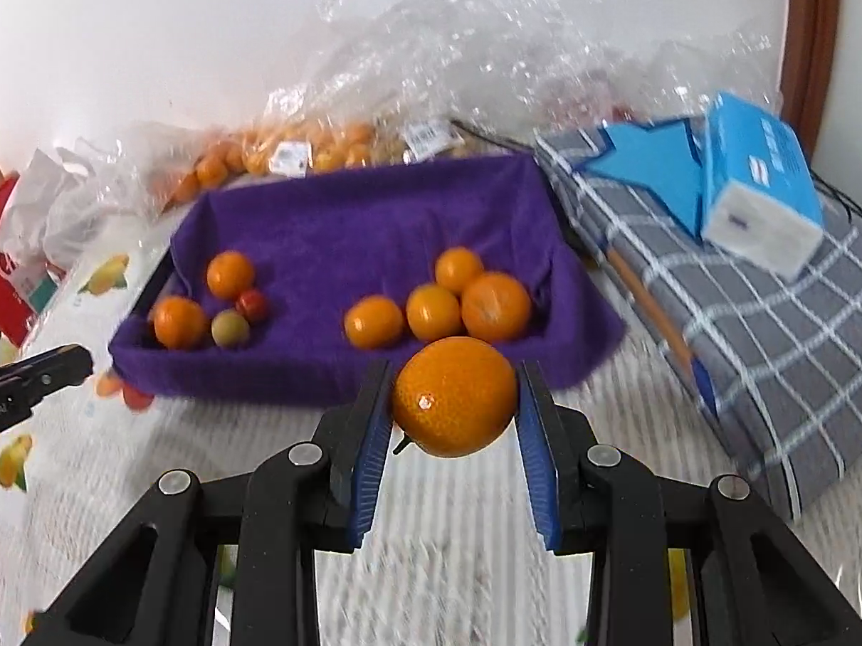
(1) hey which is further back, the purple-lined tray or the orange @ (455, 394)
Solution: the purple-lined tray
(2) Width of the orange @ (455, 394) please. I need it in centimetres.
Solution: 3.0 centimetres
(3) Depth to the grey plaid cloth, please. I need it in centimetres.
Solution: 19.4 centimetres
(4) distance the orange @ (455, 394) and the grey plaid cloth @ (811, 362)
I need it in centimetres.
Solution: 23.7 centimetres
